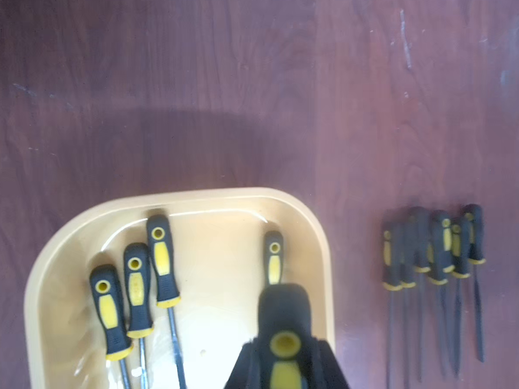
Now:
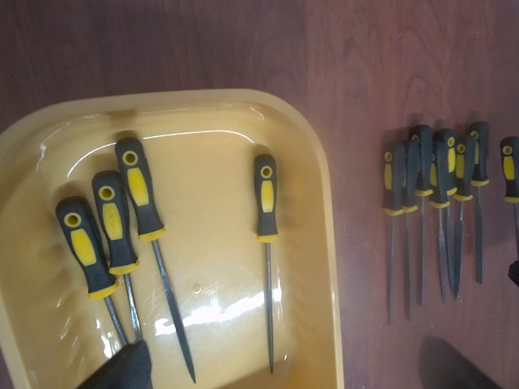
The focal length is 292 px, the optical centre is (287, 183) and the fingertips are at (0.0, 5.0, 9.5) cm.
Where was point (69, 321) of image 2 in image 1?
[86, 380]
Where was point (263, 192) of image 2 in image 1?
[271, 265]
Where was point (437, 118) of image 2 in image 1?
[433, 200]
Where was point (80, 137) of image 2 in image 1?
[119, 215]
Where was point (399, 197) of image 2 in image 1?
[398, 273]
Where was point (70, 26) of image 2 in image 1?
[122, 123]
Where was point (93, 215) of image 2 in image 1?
[120, 282]
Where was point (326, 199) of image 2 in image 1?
[327, 281]
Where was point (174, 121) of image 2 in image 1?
[198, 203]
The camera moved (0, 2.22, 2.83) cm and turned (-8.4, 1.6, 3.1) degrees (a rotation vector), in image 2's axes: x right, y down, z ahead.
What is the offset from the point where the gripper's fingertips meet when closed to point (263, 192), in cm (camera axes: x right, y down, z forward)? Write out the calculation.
Match in image 1: (271, 265)
Lens distortion: small, but non-square pixels can throw off triangulation
Depth by eye ≈ 21.2 cm
Right of the camera = (x − centre x) × depth ÷ focal length = (263 − 287) × 21.2 ÷ 292 = -1.7 cm
Down from the camera = (y − centre y) × depth ÷ focal length = (192 − 183) × 21.2 ÷ 292 = 0.7 cm
Offset = (right, down, depth) − fingertips = (-1.7, 0.7, 21.2) − (0.0, 5.0, 9.5) = (-1.7, -4.3, 11.7) cm
Between the fingers? no
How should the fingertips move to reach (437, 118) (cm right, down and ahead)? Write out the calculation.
Match in image 1: (433, 200)
Lens distortion: small, but non-square pixels can throw off triangulation
Depth by eye ≈ 28.2 cm
Right of the camera ≈ 14.5 cm
Down from the camera ≈ -5.9 cm
Offset = (right, down, depth) − fingertips = (14.5, -5.9, 28.2) − (0.0, 5.0, 9.5) = (14.5, -10.9, 18.7) cm
Between the fingers? no
